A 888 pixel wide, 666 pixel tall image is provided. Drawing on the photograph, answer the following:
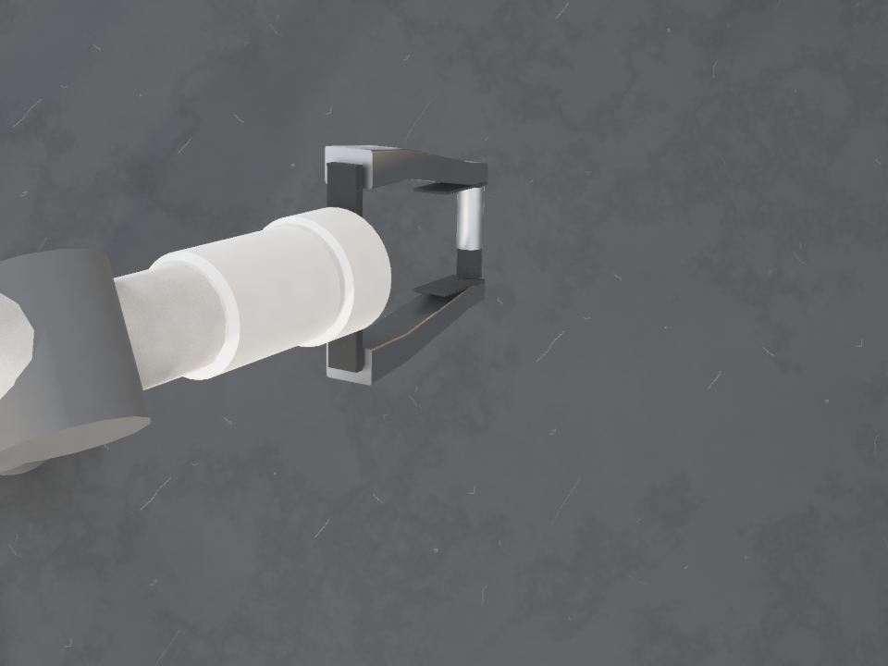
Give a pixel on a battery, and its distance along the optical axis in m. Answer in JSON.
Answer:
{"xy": [470, 233], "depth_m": 0.722}

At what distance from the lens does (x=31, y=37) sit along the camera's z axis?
0.890m

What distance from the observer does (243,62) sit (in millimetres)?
888

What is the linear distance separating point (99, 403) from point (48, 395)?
0.055ft

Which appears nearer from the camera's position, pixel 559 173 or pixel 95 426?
pixel 95 426

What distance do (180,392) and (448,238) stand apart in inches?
7.70

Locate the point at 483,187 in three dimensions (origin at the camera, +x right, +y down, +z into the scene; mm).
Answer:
(21, -78, 720)

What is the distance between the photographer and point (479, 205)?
72.0 centimetres

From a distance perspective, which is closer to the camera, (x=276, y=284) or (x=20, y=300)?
(x=20, y=300)

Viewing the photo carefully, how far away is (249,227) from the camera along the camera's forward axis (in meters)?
0.869

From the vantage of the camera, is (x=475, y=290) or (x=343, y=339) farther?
(x=475, y=290)

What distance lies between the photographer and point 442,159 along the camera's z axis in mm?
672

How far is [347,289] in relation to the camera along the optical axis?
587mm

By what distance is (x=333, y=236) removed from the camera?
58.7 cm

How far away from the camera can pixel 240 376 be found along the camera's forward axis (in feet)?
2.796

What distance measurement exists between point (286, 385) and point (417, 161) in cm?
24.7

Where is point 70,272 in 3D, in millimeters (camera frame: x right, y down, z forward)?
(-128, -21, 464)

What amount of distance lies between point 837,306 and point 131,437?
17.86 inches
